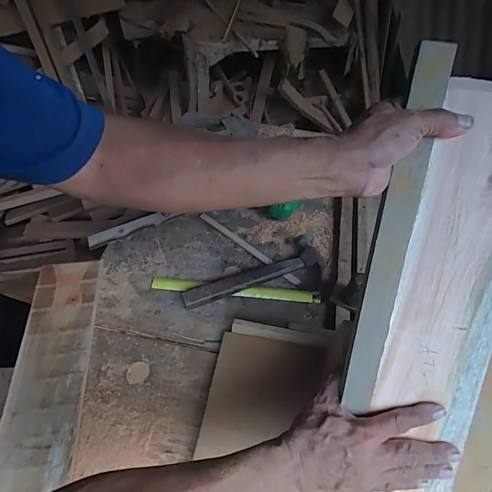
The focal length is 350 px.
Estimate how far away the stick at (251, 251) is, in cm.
66.5
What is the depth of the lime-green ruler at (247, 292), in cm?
60.9
